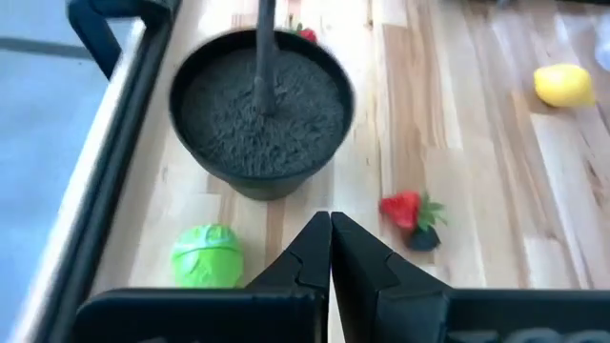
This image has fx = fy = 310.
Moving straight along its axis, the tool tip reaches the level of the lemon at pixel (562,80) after 23.7 centimetres.
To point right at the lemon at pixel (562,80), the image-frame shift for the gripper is up.
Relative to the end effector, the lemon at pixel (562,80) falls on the right.
